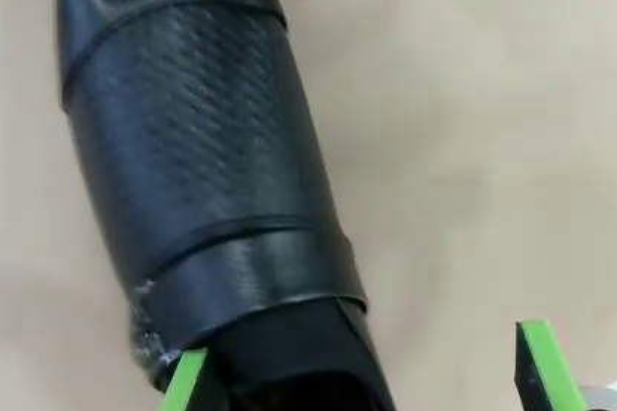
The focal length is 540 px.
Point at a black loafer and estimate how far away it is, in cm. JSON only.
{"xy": [182, 93], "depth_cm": 14.9}
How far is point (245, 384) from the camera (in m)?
0.135
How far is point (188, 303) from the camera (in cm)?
13.9
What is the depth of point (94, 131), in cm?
15.5
